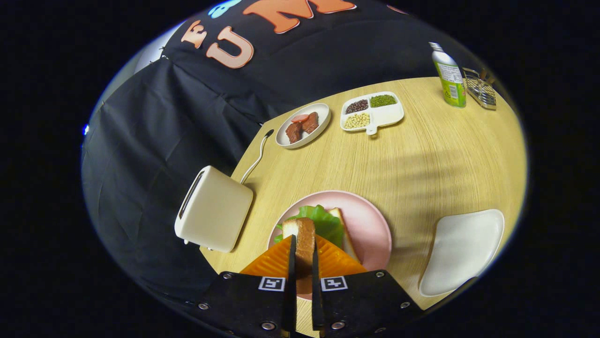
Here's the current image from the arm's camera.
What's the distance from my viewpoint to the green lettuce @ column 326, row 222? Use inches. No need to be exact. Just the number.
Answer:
8
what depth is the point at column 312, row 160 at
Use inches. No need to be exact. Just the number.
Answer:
14
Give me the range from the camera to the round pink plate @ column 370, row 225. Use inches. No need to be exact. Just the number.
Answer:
7
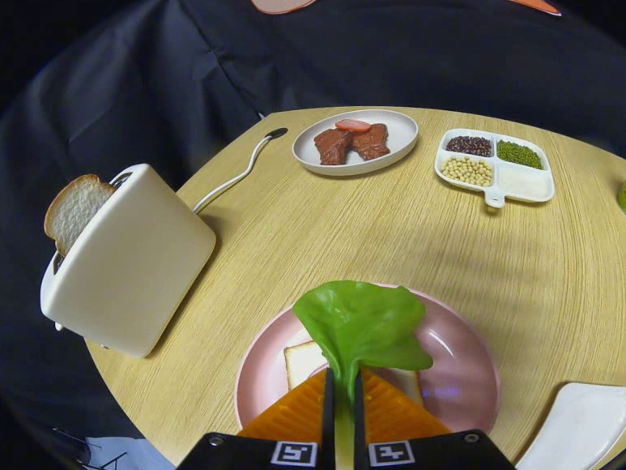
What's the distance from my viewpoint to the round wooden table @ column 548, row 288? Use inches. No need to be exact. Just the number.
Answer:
7
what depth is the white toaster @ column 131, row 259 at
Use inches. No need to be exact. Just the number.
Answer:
9
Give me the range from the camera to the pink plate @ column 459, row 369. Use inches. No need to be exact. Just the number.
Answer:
6
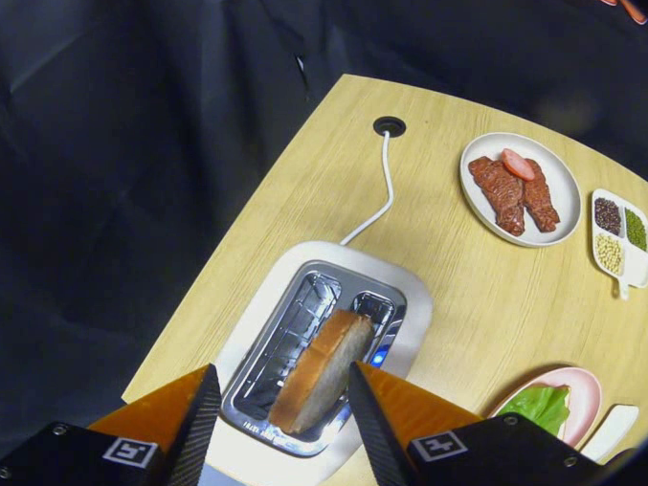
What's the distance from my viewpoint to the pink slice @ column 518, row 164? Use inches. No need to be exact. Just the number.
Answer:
15
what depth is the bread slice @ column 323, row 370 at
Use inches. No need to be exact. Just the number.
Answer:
6
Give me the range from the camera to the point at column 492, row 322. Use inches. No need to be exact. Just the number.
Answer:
13
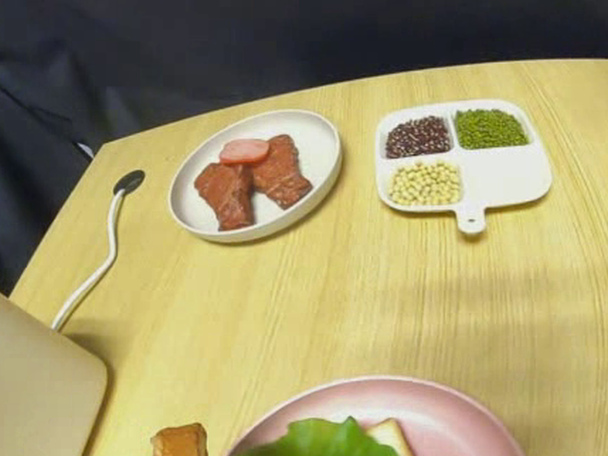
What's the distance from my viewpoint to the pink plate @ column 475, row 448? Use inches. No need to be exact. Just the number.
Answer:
9
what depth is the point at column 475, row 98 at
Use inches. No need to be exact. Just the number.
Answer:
20
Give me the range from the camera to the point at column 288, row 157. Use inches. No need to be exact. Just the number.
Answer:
20
